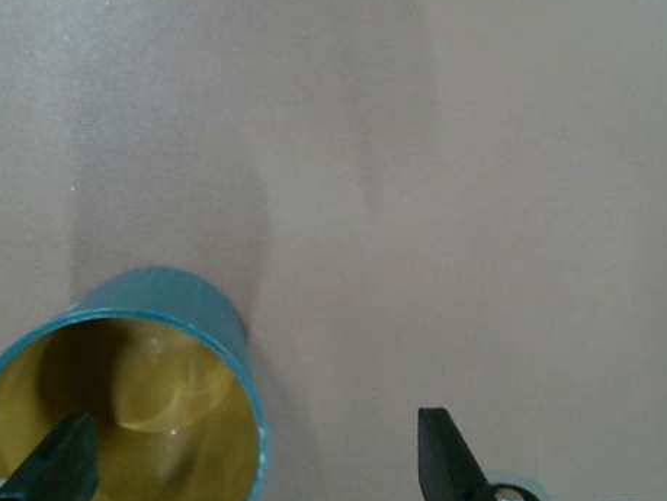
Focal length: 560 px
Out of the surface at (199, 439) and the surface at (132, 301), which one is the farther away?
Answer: the surface at (199, 439)
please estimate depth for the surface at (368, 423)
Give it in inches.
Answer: 10.2 inches
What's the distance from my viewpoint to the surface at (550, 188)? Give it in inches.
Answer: 10.4 inches
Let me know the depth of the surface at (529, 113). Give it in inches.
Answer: 10.2 inches
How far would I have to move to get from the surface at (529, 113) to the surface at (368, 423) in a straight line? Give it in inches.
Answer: 6.2 inches
